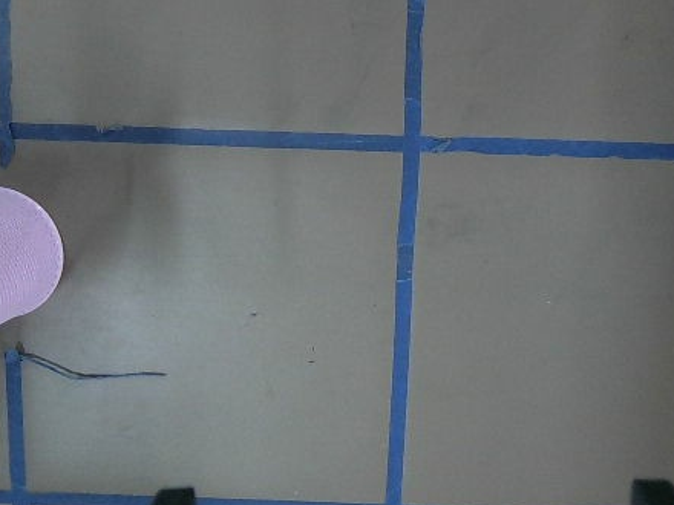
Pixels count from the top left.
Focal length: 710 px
Checking: how far is pixel (334, 172) from pixel (238, 458), in centimetres? 19.5 centimeters.
Is distance camera to pixel (316, 351) smaller than 90 centimeters? (yes/no) Yes.
Work out how far pixel (487, 449) is from the camera's viewpoint. Report lengths in centimetres. 45.8 centimeters.
What's the distance to pixel (360, 31) from the camera position, in centimetres? 41.7 centimeters.
I'd like the distance from the camera to pixel (510, 297). Report lengths in centimetres. 44.0 centimeters.
